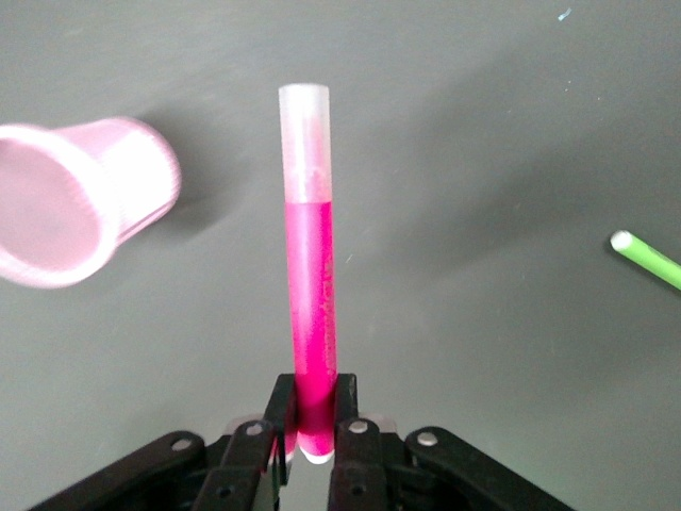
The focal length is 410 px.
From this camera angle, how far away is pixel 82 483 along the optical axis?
0.314 ft

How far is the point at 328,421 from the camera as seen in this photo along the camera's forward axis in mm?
147

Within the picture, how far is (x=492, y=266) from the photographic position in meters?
0.339

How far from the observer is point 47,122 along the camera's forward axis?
0.995 ft

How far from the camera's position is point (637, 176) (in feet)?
1.006

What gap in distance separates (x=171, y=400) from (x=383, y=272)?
0.818ft

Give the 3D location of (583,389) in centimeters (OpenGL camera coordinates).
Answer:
(22.6, -12.2, -38.6)

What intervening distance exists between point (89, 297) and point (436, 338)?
310 millimetres

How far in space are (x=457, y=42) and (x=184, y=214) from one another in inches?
9.34

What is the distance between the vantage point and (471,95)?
0.944ft

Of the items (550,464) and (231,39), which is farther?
(550,464)

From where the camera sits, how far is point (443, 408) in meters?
0.400

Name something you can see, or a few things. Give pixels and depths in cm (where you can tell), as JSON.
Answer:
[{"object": "full pink marker", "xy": [308, 266], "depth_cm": 13.7}, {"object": "pink cup", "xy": [80, 199]}]

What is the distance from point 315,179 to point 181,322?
287mm

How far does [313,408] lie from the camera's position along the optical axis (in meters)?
0.145

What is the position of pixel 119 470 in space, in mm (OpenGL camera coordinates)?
(-55, -51, -100)

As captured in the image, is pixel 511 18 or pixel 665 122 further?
pixel 665 122
